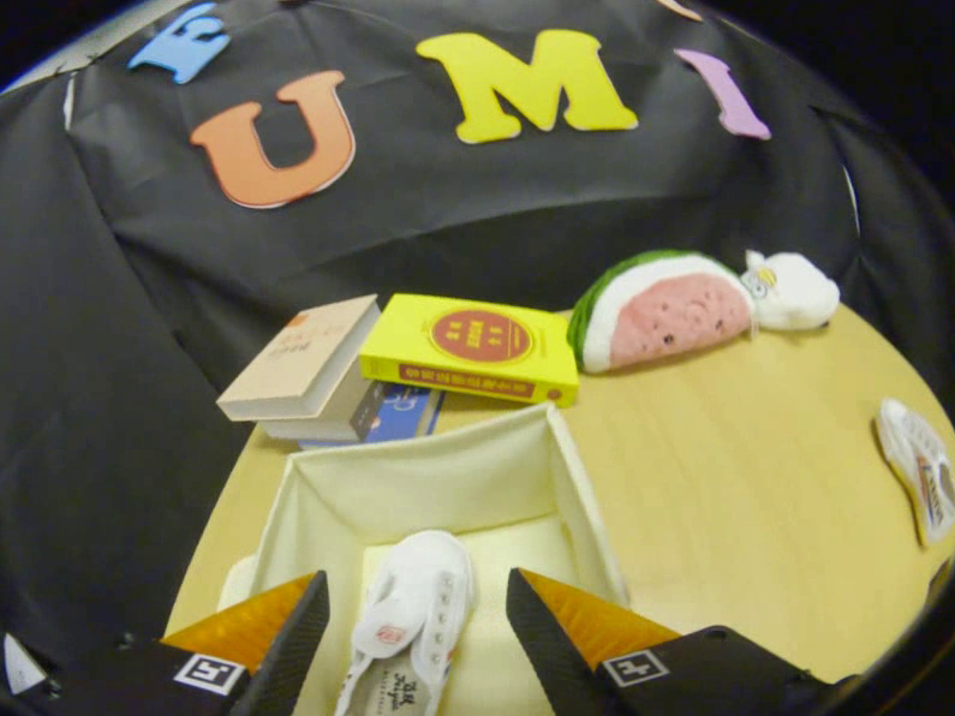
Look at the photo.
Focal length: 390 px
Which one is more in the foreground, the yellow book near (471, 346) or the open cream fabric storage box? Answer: That would be the open cream fabric storage box.
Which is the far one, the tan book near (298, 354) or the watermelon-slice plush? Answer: The tan book.
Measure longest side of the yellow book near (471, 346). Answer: Around 10.4 inches long.
